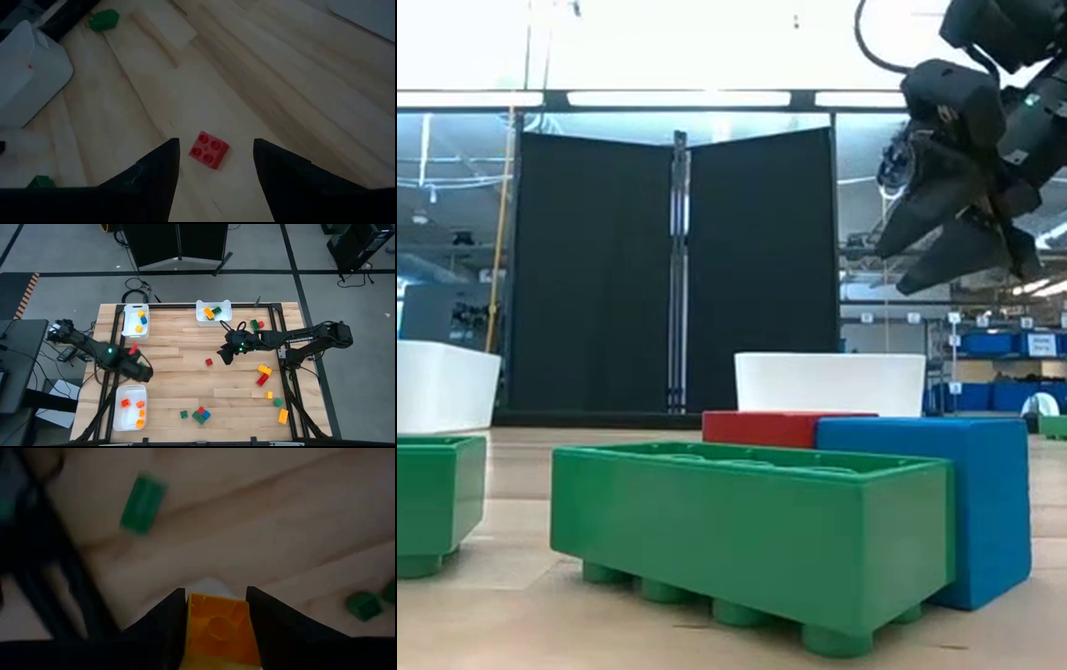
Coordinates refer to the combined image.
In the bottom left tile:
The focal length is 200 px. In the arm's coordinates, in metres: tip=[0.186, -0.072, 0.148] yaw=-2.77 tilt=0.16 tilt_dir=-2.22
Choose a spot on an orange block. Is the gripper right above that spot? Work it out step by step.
Orange block: at (218, 630)
Spot straight below the gripper: (217, 595)
Error right in the image ≈ -0.004 m
Error up in the image ≈ -0.006 m
Image right, in the arm's axes = (cos(yaw), sin(yaw)) = (cos(-2.77), sin(-2.77)) = (-0.932, -0.363)
Image up, in the arm's axes = (-sin(yaw), cos(yaw)) = (0.363, -0.932)
Move = error right · image right + error up · image up = -0.004 · (-0.932, -0.363) + (-0.006) · (0.363, -0.932) = (0.002, 0.007) m
Target = tip + move = (0.186, -0.072) + (0.002, 0.007) = (0.188, -0.065) m
Length of the move = √(0.002² + 0.007²) = 0.007 m
Lined up (within 0.02 m)? 0.007 < 0.02, so yes
